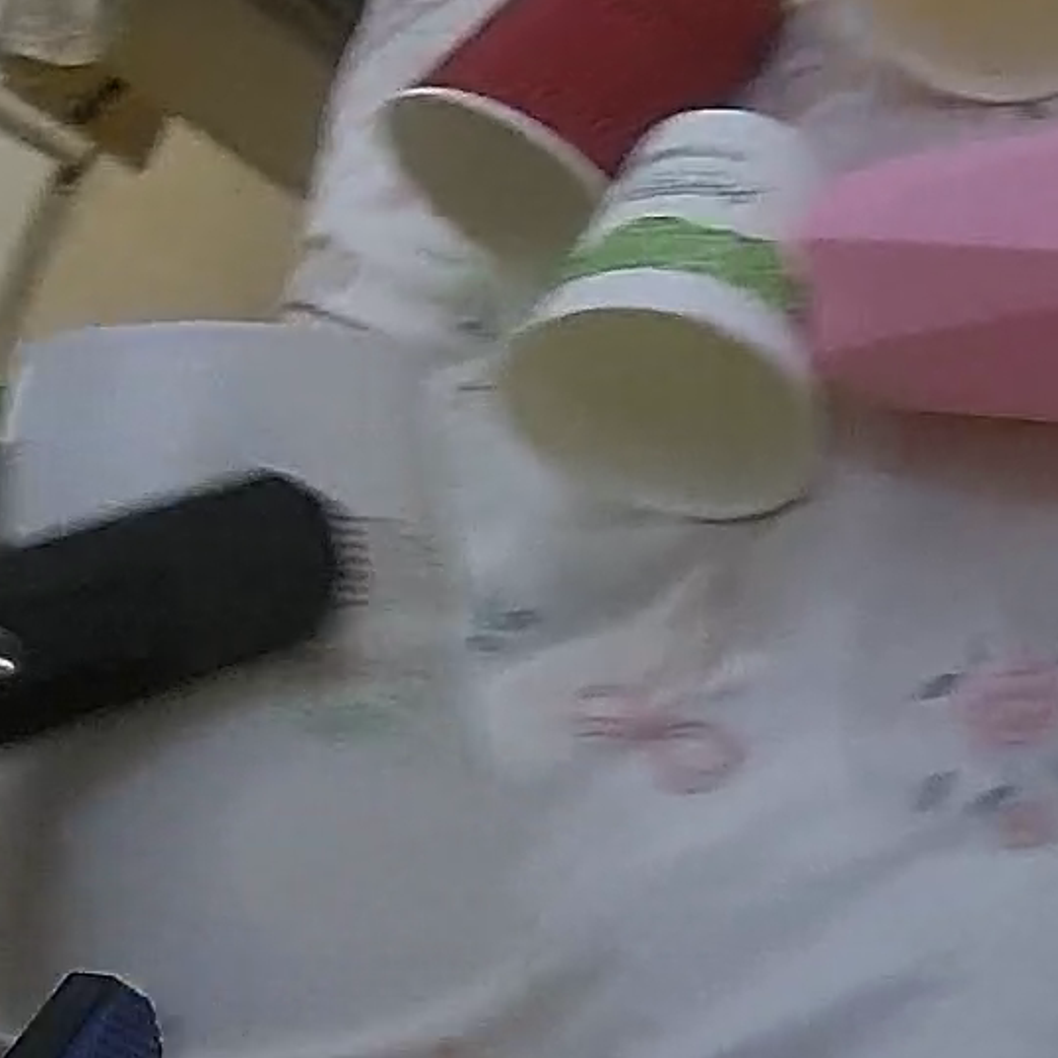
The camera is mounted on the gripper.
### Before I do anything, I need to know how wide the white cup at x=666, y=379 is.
Around 0.057 meters.

